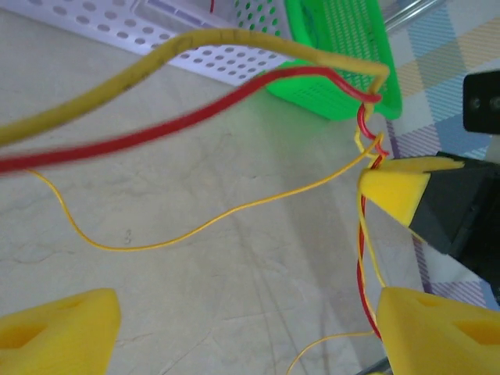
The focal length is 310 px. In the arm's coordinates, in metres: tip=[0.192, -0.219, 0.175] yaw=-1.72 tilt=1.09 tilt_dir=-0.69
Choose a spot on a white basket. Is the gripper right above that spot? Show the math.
White basket: at (133, 25)
Going straight down, the gripper lands at: (75, 313)
Offset right in the image ≈ -0.015 m, after correcting for the viewing angle (in raw pixels, the point is right of the landing spot)
Offset up in the image ≈ 0.206 m
Image right, in the arm's axes = (cos(yaw), sin(yaw)) = (cos(-1.72), sin(-1.72)) = (-0.149, -0.989)
Image up, in the arm's axes = (-sin(yaw), cos(yaw)) = (0.989, -0.149)
Move = offset right * image right + offset up * image up = -0.015 * (-0.149, -0.989) + 0.206 * (0.989, -0.149) = (0.206, -0.016) m
Target = tip + move = (0.192, -0.219) + (0.206, -0.016) = (0.398, -0.235) m
Length of the move = sqrt(0.206^2 + (-0.016)^2) = 0.207 m
Lined up (within 0.02 m)? 0.207 >= 0.02, so no
